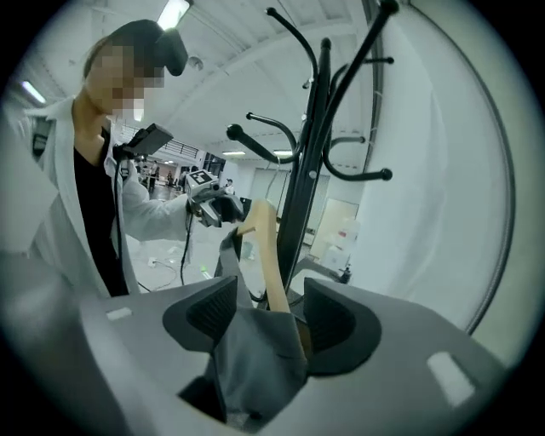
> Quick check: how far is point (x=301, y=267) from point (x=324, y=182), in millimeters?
About 3873mm apart.
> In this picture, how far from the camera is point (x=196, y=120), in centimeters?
About 272cm.
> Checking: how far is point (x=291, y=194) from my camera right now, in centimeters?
Point (x=291, y=194) sits about 23cm away.
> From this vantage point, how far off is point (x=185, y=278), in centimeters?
Around 169cm.
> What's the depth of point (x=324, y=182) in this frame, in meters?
Somewhere near 4.29m.
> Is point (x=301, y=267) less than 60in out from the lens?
yes
